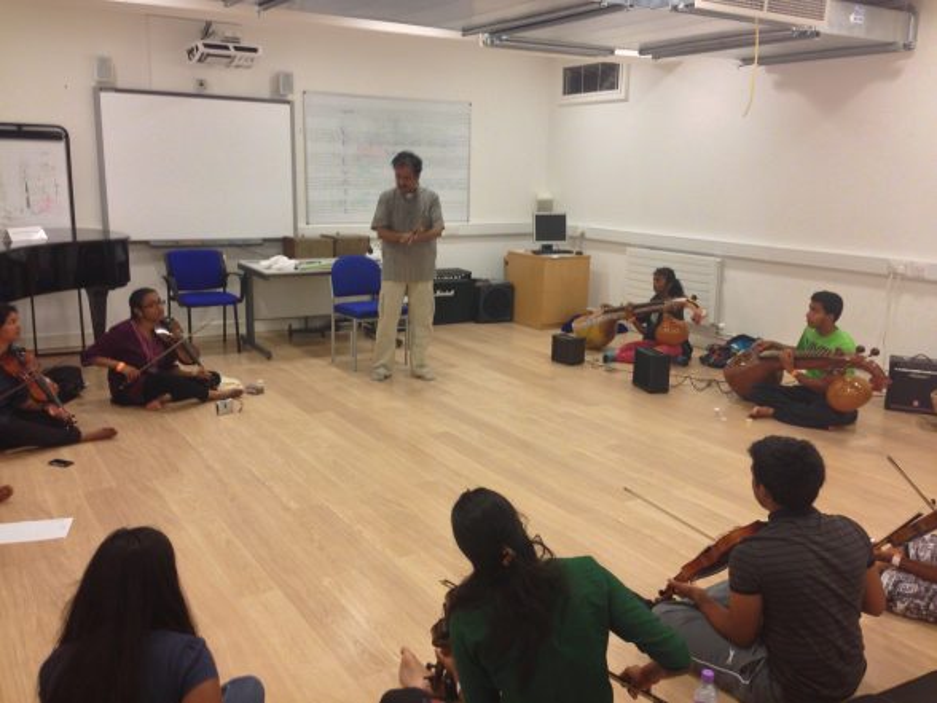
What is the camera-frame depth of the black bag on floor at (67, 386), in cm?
520.3
